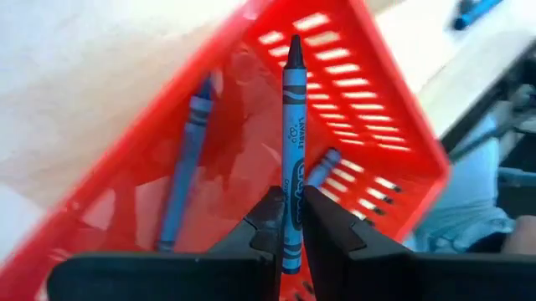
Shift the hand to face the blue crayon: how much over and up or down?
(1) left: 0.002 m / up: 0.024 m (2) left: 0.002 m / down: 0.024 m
1
